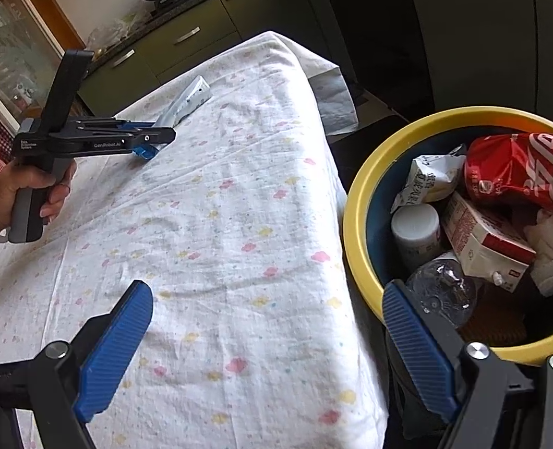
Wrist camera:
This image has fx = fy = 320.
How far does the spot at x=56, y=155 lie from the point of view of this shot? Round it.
25 cm
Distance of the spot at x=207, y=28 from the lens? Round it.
129 cm
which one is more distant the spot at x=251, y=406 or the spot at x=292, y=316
the spot at x=292, y=316
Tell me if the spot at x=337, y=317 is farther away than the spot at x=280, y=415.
yep
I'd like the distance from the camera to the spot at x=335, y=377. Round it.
14 cm
